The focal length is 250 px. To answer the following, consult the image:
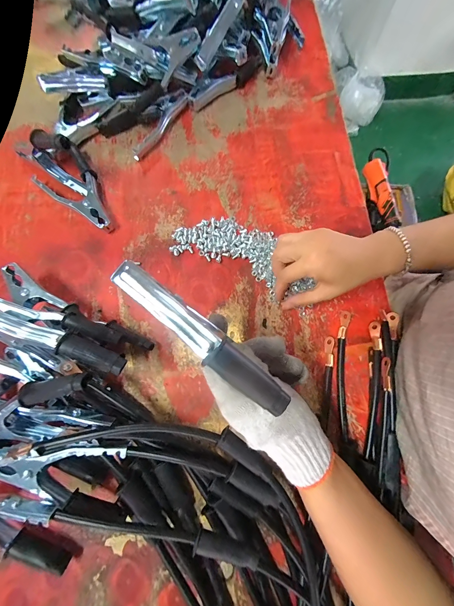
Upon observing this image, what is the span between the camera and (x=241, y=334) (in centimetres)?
33.3

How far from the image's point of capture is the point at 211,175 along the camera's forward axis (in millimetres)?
394

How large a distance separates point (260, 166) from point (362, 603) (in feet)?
1.673

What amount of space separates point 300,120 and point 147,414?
50.5 centimetres

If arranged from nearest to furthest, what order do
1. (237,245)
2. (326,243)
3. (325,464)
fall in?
(325,464), (326,243), (237,245)

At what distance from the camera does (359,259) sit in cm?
26.7

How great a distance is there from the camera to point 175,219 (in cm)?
37.3

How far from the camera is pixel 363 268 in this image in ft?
0.881

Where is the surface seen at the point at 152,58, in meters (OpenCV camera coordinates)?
(-0.107, -0.350, 0.365)

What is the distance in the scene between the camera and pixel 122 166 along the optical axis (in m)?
0.397

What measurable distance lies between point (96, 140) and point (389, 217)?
2.144ft

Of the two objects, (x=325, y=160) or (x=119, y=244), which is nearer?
(x=119, y=244)

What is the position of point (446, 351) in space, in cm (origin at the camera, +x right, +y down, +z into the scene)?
(17.2, 3.8, 19.7)

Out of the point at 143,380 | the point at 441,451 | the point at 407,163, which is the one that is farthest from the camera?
the point at 407,163

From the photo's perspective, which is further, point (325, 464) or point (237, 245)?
point (237, 245)

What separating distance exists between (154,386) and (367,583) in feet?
0.868

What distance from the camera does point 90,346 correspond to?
0.798ft

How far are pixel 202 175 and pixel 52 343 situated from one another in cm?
30.9

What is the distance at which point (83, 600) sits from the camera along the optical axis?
0.262 meters

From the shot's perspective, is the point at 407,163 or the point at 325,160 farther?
the point at 407,163

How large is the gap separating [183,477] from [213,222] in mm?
329

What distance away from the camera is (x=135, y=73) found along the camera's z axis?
379 mm

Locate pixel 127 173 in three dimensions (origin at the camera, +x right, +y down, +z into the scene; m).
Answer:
(-0.153, -0.199, 0.391)
